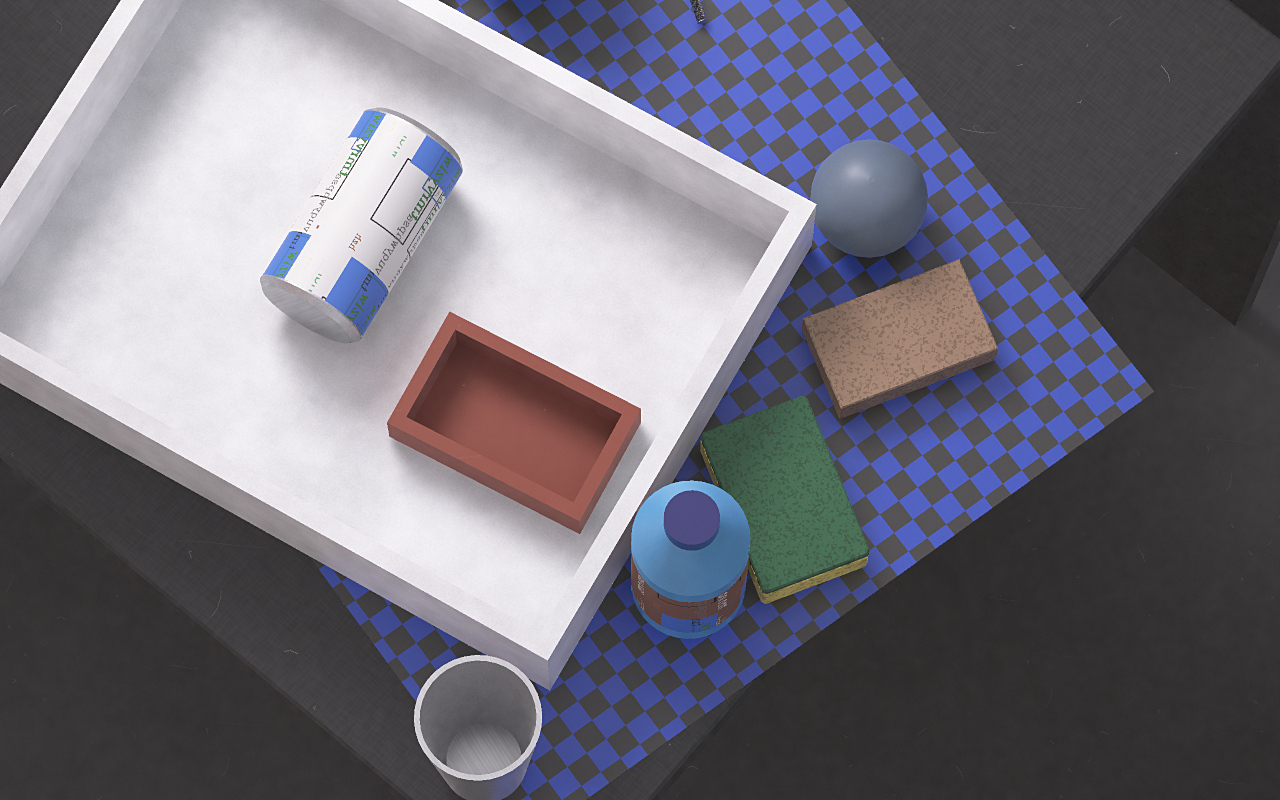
camera to the tray at column 514, row 422 distance pls
Answer: Measured from the camera, the tray at column 514, row 422 is 2.70 metres away.
farther from camera: the box at column 899, row 339 or the point at column 1106, row 692?
Answer: Comparing how far the box at column 899, row 339 and the point at column 1106, row 692 are from the camera, the farther is the point at column 1106, row 692.
How far back from the lens is the point at column 806, row 496?
Answer: The camera sees the point at column 806, row 496 at a depth of 2.66 metres.
camera to the bottle at column 689, row 559 distance pls
Answer: Looking through the camera, the bottle at column 689, row 559 is about 2.56 metres away.
how far is it the tray at column 514, row 422 to the ball at column 869, row 198
Answer: The segment joining the tray at column 514, row 422 and the ball at column 869, row 198 has a length of 0.24 metres.
Could you tell me how far apart the point at column 806, row 496 and the bottle at column 689, row 559 really are?
Answer: The distance from the point at column 806, row 496 to the bottle at column 689, row 559 is 0.13 metres.
please estimate depth for the ball at column 869, row 198
Answer: The photo places the ball at column 869, row 198 at a depth of 2.67 metres.
